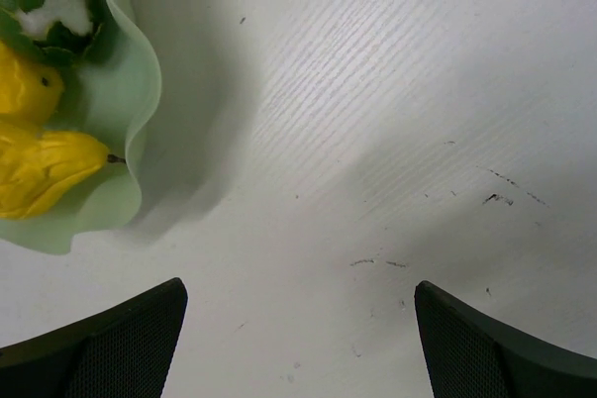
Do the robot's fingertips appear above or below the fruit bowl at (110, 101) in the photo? below
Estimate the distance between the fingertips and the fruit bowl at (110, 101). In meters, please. roughly 0.218 m
